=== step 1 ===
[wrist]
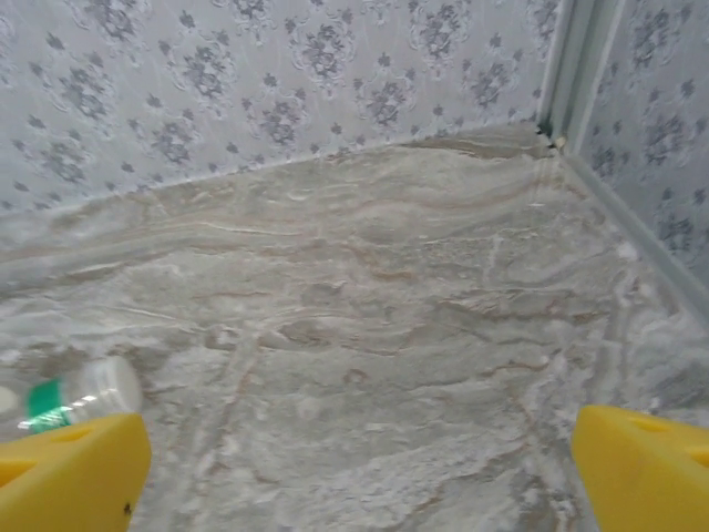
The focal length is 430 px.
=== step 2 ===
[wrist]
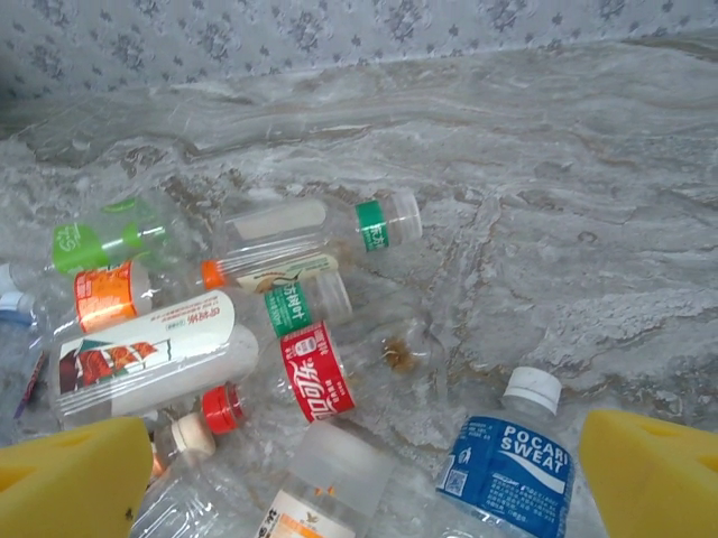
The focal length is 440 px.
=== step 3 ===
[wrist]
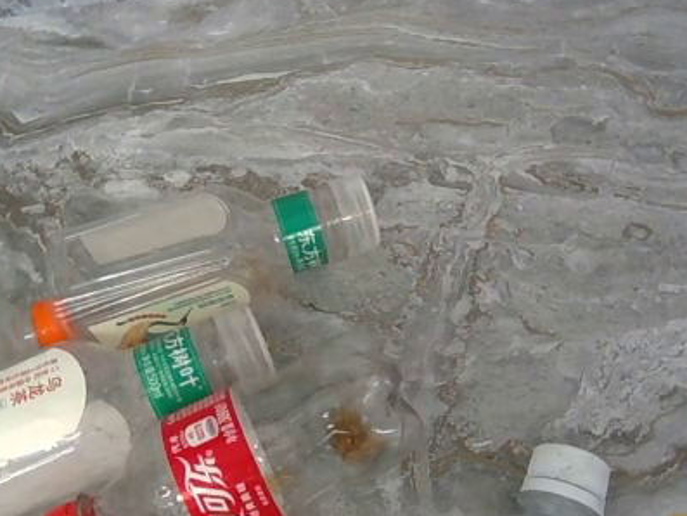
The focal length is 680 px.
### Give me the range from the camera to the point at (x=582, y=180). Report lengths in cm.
Maybe 38.4 centimeters.

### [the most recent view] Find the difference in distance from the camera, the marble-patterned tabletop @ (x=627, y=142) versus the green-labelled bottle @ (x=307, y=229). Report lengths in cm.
The marble-patterned tabletop @ (x=627, y=142) is farther by 6.7 centimeters.

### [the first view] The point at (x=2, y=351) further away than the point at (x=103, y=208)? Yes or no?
no

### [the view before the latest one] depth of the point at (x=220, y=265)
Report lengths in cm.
Looks like 33.6 centimeters.

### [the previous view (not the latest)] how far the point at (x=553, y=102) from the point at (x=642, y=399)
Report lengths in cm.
Estimated: 30.2 centimeters.

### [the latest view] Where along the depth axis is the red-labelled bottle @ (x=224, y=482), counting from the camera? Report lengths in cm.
25.0 centimeters or so.

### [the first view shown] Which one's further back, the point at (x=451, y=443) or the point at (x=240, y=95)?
Probably the point at (x=240, y=95).

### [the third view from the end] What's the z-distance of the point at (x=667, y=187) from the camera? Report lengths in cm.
Depth: 37.7 centimeters.

